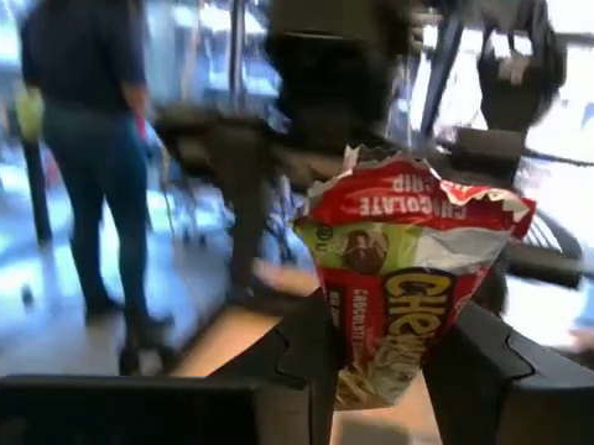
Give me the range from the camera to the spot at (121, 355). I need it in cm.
52.0 centimetres
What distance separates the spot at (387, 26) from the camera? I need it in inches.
6.4 inches
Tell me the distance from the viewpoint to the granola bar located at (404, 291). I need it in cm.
7.0 centimetres
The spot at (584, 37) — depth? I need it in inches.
108.3 inches
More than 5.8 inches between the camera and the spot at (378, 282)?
No
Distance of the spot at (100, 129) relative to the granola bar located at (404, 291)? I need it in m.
1.785 metres
